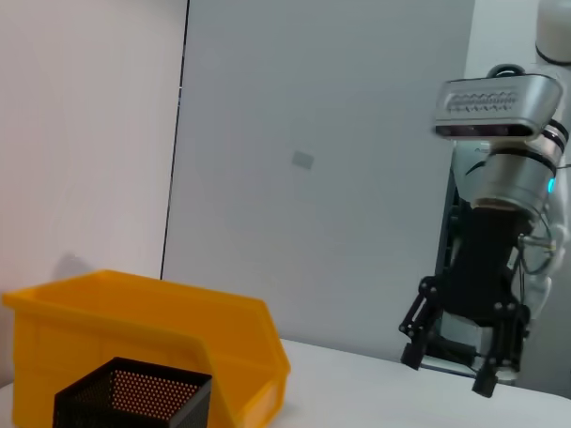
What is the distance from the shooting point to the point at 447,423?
2.000 ft

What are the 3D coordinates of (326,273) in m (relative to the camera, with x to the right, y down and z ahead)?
(0.059, 0.087, 0.830)

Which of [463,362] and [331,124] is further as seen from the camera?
[463,362]

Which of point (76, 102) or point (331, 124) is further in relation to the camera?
point (331, 124)

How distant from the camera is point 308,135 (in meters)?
0.823

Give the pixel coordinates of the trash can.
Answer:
(135,317)

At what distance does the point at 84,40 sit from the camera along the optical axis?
0.634m

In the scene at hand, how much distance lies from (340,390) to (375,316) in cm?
17.7

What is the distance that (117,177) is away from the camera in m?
0.734

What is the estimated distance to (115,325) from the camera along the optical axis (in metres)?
0.440

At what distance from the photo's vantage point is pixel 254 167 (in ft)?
2.763

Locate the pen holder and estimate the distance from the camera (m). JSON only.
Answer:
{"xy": [131, 402], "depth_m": 0.394}

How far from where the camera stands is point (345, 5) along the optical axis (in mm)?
800

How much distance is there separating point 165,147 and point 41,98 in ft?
0.876

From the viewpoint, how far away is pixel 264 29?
2.708 ft

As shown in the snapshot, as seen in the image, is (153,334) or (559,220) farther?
(559,220)

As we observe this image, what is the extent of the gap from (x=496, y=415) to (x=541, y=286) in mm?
1699

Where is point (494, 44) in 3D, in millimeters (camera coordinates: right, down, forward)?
(925, -753, 2576)

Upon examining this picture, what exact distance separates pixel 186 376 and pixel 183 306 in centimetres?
18.8
